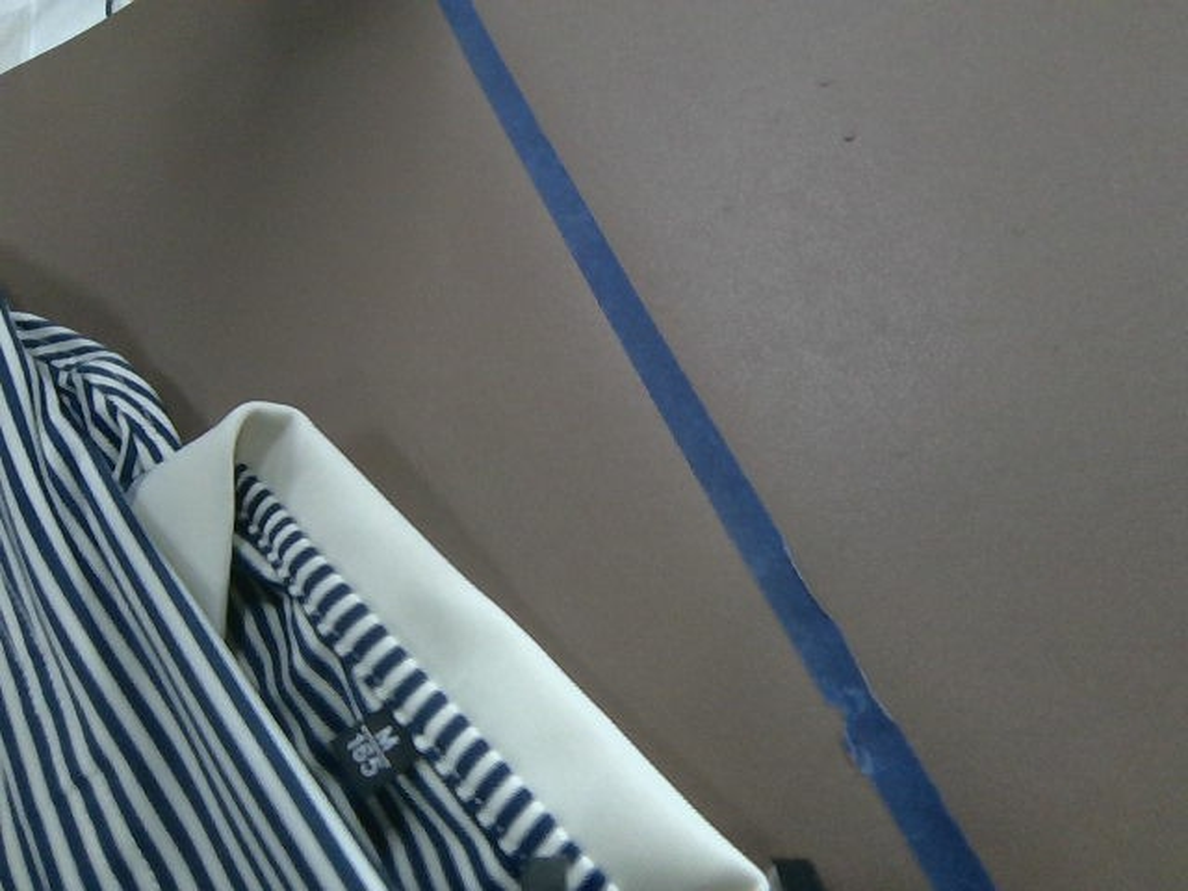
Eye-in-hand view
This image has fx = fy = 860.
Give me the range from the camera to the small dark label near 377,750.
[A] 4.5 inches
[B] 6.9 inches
B

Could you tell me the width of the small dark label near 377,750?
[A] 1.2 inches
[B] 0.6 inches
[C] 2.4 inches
B

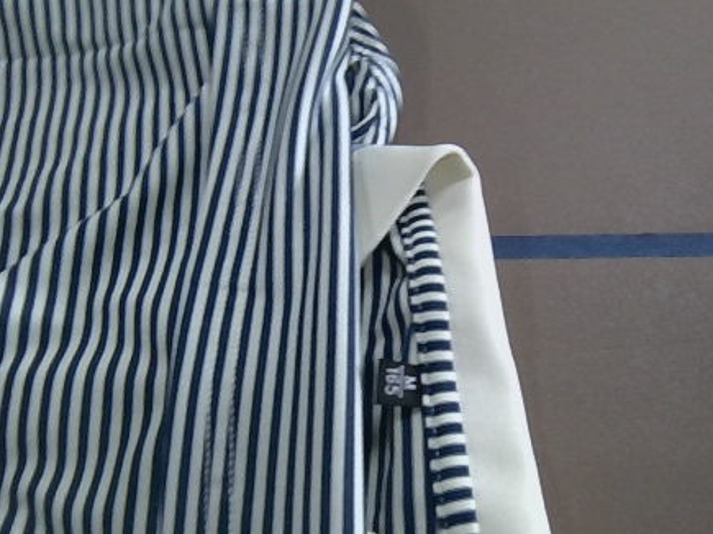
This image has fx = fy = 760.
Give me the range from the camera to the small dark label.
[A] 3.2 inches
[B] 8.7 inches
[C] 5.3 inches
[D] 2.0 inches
B

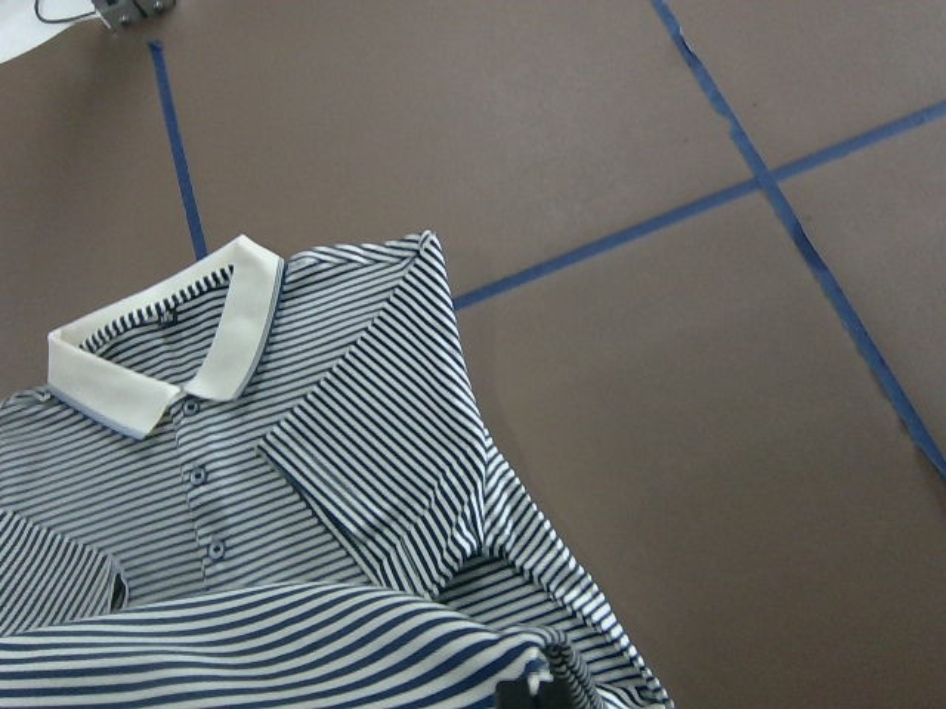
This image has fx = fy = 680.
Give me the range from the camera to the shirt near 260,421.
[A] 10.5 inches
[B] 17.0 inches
B

